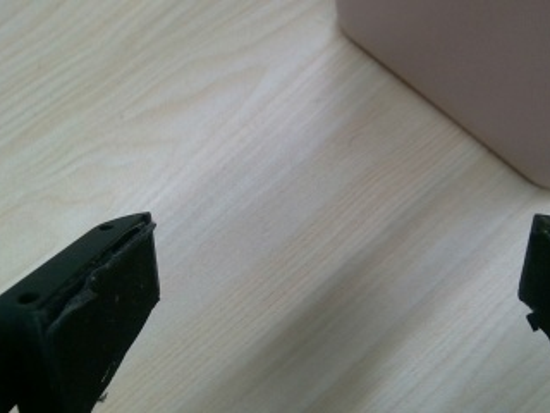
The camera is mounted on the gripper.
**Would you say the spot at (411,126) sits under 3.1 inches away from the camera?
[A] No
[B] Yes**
[A]

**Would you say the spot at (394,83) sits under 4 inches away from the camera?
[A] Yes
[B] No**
[B]

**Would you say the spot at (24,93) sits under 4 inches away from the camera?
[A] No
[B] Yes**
[A]

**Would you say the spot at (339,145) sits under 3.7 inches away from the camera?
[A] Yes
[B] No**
[B]

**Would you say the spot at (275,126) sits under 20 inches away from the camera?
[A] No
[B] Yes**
[B]

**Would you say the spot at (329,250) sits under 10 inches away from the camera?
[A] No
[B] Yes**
[B]

